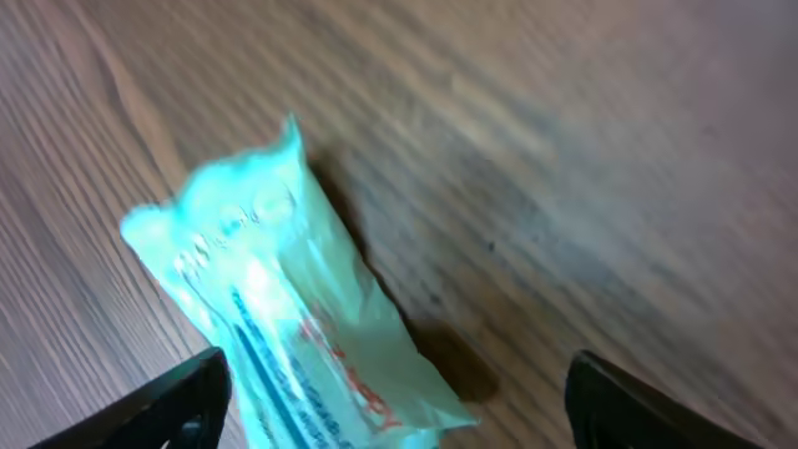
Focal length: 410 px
Q: distance left right from fingers to the green packet?
A: left by 4.8 centimeters
Q: What is the vertical displacement of the green packet from the gripper axis in the gripper's frame?
A: up by 1.0 centimeters
Q: How far must the end effector move forward until its tips are level with the green packet?
A: 4.0 centimeters
